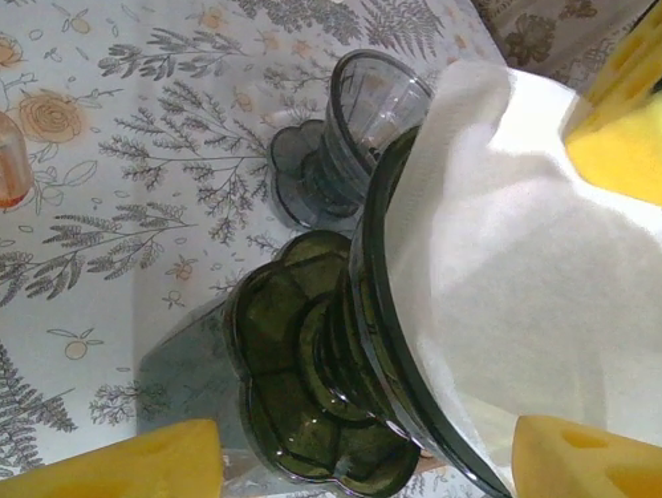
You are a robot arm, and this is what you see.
Please report the distance between the lens and the point at (636, 397).

Approximately 0.135 m.

Is the point at (40, 294) nearer to the point the photo was taken from than the point at (561, 105)? Write 1 for yes and 0 for no.

0

Which is further off, the point at (585, 179) or the point at (36, 286)?

The point at (36, 286) is the farther one.

